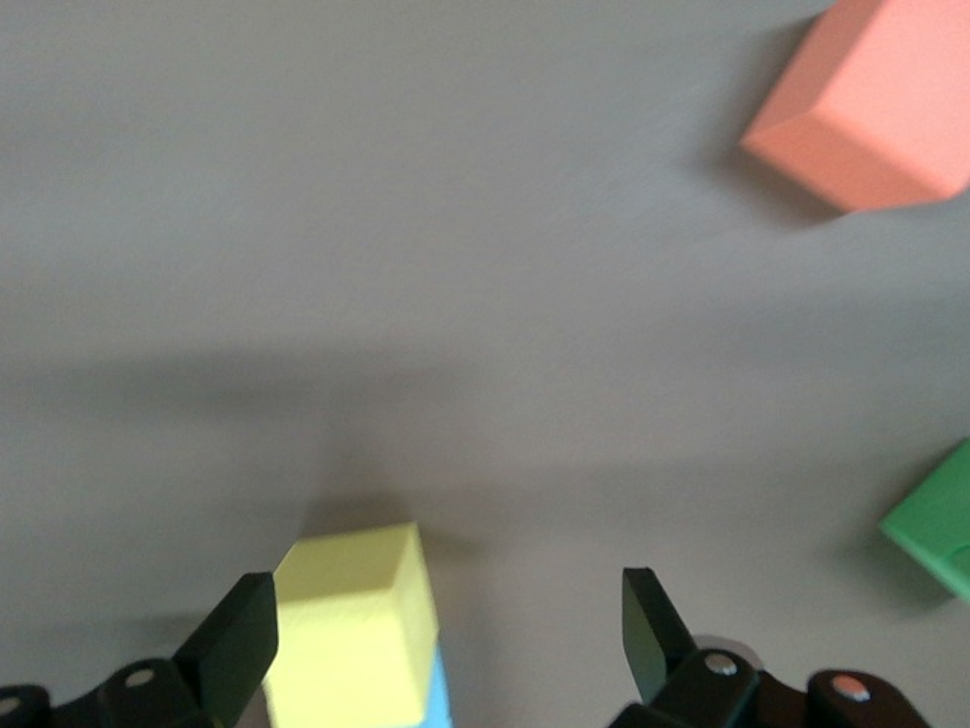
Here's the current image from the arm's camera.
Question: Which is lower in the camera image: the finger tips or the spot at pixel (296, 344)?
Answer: The finger tips.

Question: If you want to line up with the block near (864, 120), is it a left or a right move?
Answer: Right.

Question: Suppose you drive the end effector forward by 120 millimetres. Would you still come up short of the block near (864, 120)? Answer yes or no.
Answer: No.

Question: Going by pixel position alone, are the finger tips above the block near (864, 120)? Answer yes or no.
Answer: No.

